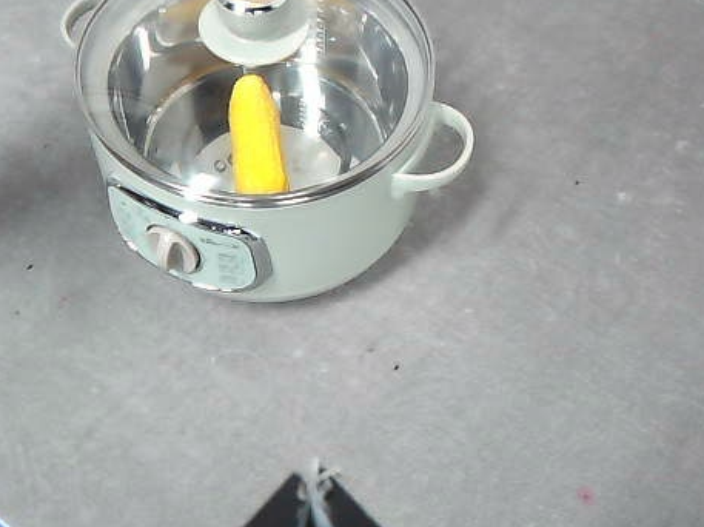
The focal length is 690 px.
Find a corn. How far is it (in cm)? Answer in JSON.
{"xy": [256, 134], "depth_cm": 51.3}
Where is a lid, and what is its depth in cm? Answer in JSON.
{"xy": [336, 57], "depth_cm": 53.6}
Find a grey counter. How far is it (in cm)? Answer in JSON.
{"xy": [552, 375], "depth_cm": 52.2}
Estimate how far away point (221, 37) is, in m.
0.448
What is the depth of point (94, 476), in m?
0.483
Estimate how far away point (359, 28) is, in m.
0.514
